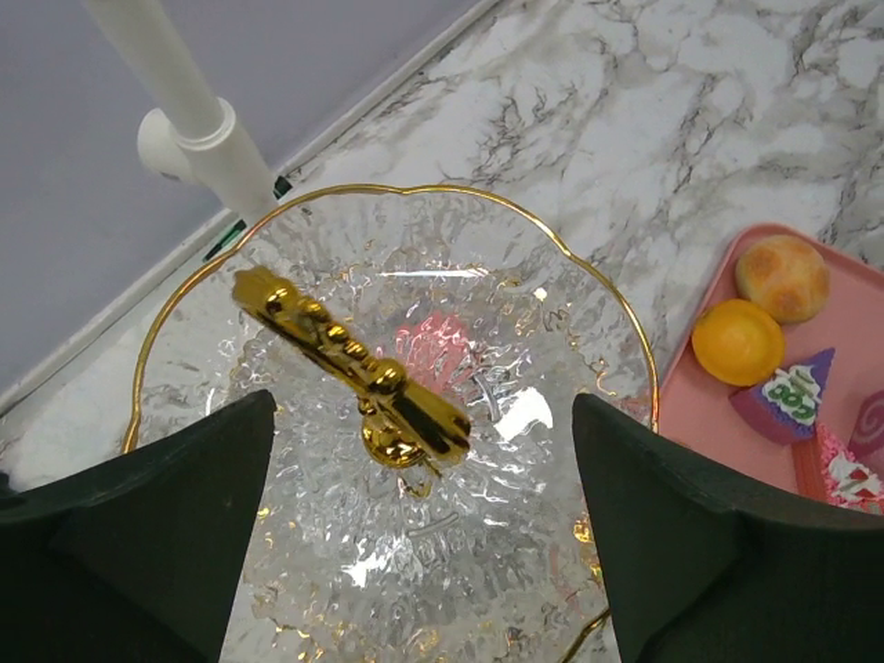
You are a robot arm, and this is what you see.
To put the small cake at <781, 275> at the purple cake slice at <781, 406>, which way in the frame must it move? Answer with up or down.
Down
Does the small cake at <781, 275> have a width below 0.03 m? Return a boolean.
False
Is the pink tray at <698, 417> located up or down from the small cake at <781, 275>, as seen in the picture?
Down
